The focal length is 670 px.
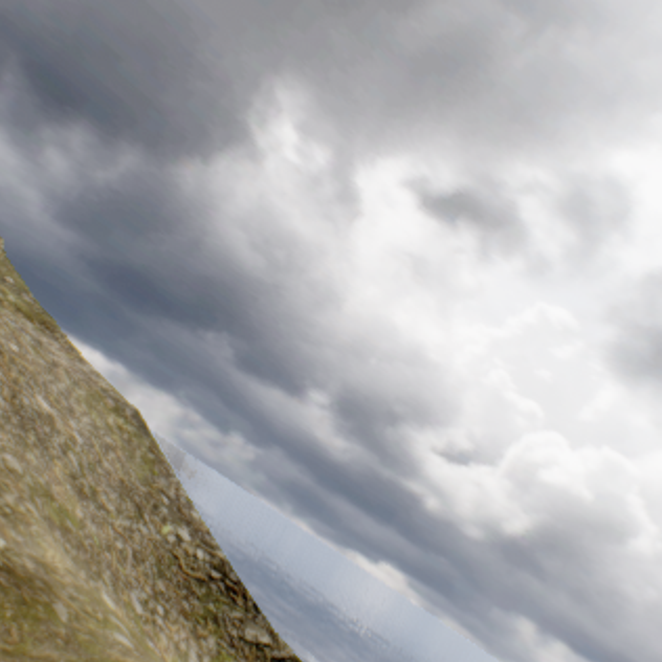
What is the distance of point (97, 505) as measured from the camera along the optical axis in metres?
38.5

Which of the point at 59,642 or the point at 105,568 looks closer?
the point at 59,642

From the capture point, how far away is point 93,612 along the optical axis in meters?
24.3

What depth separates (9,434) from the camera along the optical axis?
107 feet

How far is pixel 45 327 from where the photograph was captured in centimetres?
5969

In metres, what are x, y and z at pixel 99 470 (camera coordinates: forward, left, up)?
(41.56, 13.88, -8.25)

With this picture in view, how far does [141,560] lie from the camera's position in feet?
130

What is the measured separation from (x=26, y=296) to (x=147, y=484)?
88.7 feet

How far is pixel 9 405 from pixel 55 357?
17111mm

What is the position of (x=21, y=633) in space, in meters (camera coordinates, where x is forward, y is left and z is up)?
(20.25, 8.86, -8.64)

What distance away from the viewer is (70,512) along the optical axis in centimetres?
3400

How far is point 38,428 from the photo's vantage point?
119 feet

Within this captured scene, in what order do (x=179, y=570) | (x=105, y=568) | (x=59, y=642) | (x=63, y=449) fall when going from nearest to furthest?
(x=59, y=642) < (x=105, y=568) < (x=63, y=449) < (x=179, y=570)

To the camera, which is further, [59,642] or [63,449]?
[63,449]

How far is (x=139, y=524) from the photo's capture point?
41.8m

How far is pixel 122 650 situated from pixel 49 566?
4.30 meters

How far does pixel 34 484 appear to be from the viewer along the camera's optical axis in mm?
31358

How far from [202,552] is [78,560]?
1504 centimetres

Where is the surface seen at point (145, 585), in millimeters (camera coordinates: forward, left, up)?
(38337, 10157, -13888)

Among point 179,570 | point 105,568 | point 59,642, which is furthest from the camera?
point 179,570

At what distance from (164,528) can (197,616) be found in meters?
6.19

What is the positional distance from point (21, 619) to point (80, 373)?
3403 cm
